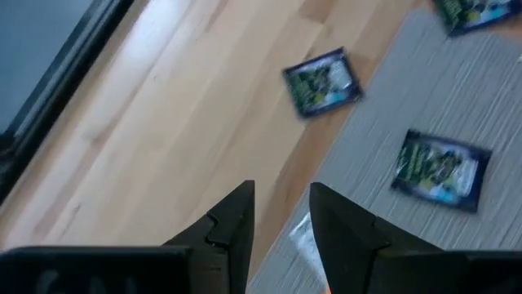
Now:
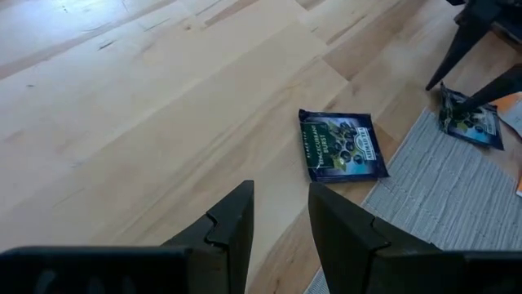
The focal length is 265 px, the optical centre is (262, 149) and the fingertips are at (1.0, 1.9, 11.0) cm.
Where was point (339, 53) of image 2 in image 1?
[311, 1]
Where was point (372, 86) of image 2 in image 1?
[346, 19]
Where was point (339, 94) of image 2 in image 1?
[316, 40]
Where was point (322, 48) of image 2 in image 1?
[295, 4]
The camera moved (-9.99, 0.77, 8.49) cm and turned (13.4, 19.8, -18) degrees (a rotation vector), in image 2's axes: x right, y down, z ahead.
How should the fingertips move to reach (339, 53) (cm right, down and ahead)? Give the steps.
Match in image 1: (311, 1)
Lens distortion: small
With the camera's turn undone = (311, 1) rotated by (-13.4, -19.8, 18) degrees = (249, 82)
Shift in x = 249 - 339 = -90 px
Pixels from centre = 249 - 262 = -13 px
Depth = (focal length × move right - pixels from centre × move ahead) / shift = (265 × (-9.99) - (-13) × 8.49) / (-90) = (-2647.35 - (-110.37)) / (-90) = -2536.98 / (-90) = 28.2 cm
Right of the camera = (x - centre x) × depth / focal length = (339 - 262) × 28.2 / 265 = 8.2 cm
Down from the camera = (y - centre y) × depth / focal length = (53 - 149) × 28.2 / 265 = -10.2 cm
From the fingertips = (right, down, depth) - fingertips = (8.2, -10.2, 28.2) - (1.0, 1.9, 11.0) = (7.2, -12.1, 17.2) cm
Between the fingers? no
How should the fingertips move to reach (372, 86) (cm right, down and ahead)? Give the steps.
Match in image 1: (346, 19)
Lens distortion: small
With the camera's turn undone = (346, 19) rotated by (-13.4, -19.8, 18) degrees = (272, 108)
Shift in x = 272 - 372 = -100 px
Pixels from centre = 272 - 262 = 10 px
Depth = (focal length × move right - pixels from centre × move ahead) / shift = (265 × (-9.99) - 10 × 8.49) / (-100) = (-2647.35 - 84.9) / (-100) = -2732.25 / (-100) = 27.3 cm
Right of the camera = (x - centre x) × depth / focal length = (372 - 262) × 27.3 / 265 = 11.3 cm
Down from the camera = (y - centre y) × depth / focal length = (86 - 149) × 27.3 / 265 = -6.5 cm
From the fingertips = (right, down, depth) - fingertips = (11.3, -6.5, 27.3) - (1.0, 1.9, 11.0) = (10.3, -8.4, 16.3) cm
Between the fingers? no
